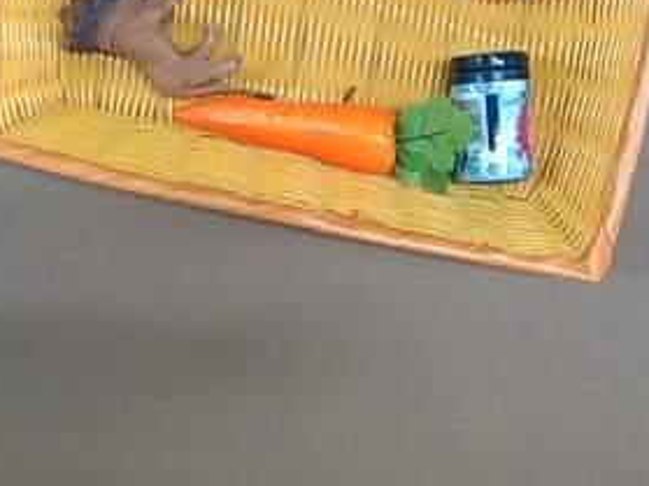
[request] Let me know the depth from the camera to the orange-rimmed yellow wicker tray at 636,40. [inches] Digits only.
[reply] 20.6
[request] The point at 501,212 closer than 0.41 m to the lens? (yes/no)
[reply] No.
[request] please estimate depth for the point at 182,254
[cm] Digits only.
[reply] 60.5
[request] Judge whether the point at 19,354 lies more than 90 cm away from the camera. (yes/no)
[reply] No.
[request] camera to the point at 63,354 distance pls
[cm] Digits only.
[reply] 61.9
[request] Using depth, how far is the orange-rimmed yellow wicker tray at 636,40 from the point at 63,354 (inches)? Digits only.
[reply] 16.6
